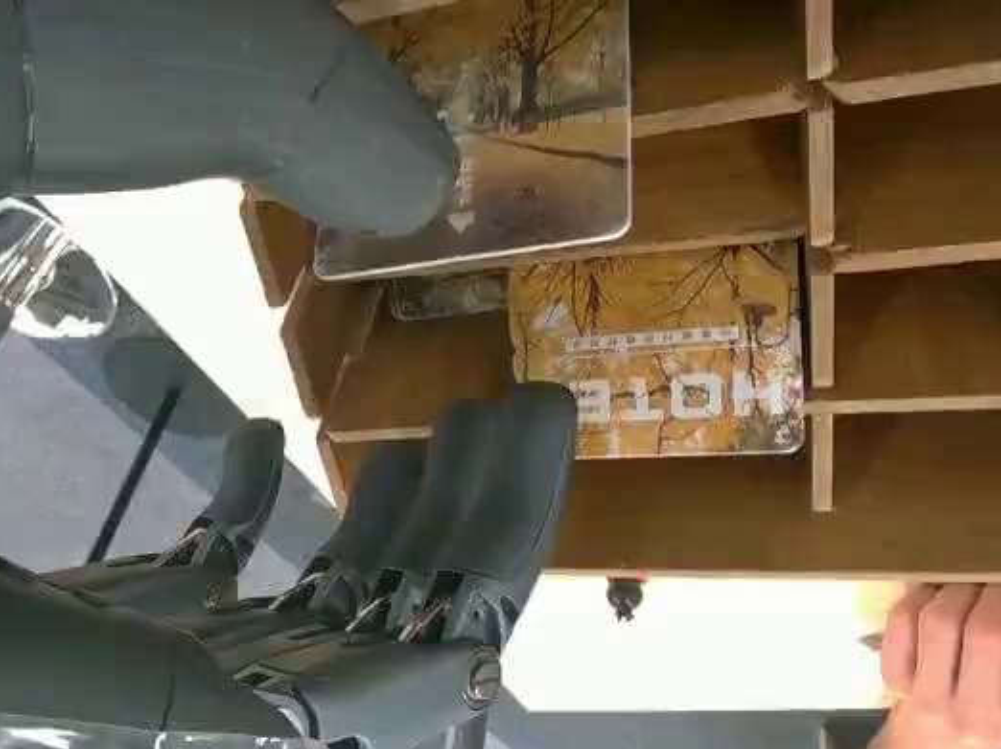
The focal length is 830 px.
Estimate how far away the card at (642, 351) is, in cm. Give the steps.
Physical span: about 5.6 cm
Endpoints: (514, 355), (800, 348)
Span in the image = sqrt((800 - 514)^2 + (355 - 348)^2) = 286 px
Distance from the camera = focal length * physical span / span in the image = 830 * 5.6 / 286 = 16.3 cm
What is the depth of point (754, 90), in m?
0.14
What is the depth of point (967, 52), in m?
0.13
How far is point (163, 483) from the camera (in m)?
1.87
